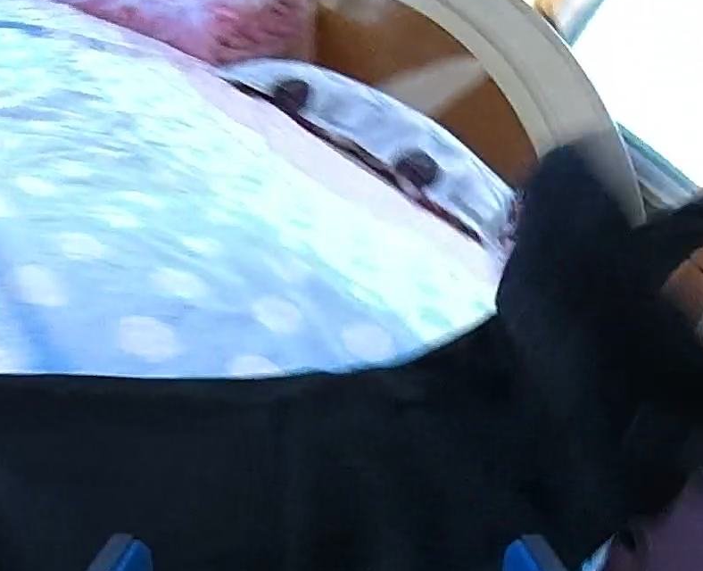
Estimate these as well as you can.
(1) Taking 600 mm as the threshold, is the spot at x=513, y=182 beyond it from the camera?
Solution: yes
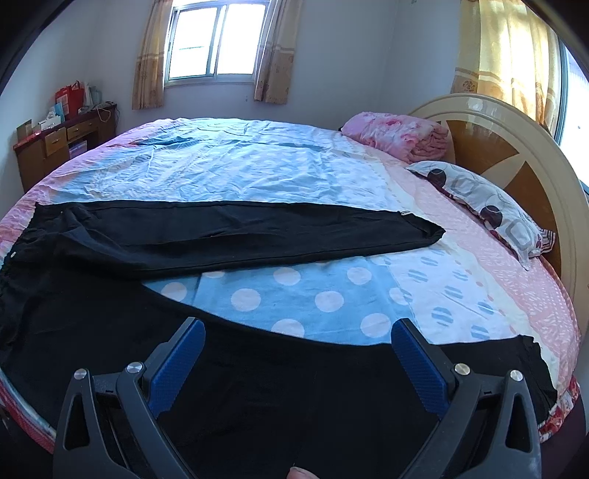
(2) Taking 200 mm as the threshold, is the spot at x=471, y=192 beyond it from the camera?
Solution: yes
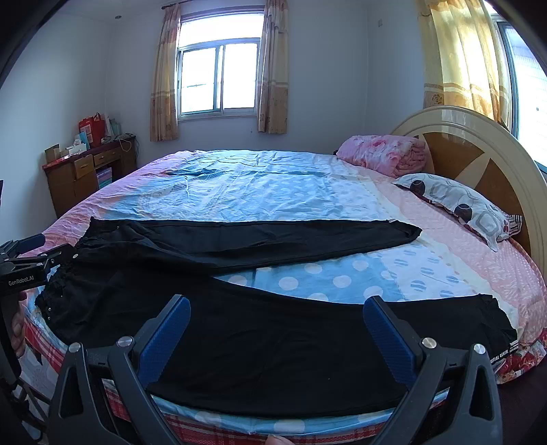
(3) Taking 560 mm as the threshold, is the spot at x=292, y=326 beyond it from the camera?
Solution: no
